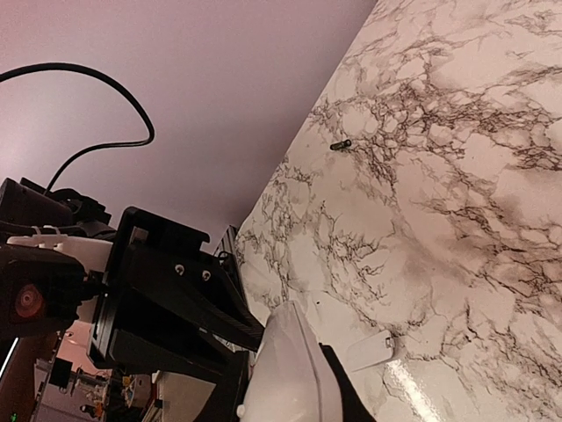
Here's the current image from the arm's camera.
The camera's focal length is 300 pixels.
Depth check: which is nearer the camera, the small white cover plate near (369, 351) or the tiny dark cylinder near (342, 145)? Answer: small white cover plate
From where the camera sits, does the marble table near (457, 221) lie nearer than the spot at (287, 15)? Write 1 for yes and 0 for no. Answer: 1
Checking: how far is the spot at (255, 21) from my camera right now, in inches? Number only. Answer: 23.4
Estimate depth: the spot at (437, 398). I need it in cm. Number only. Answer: 17.4
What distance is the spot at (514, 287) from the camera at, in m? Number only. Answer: 0.163
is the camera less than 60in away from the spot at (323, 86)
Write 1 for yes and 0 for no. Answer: 1
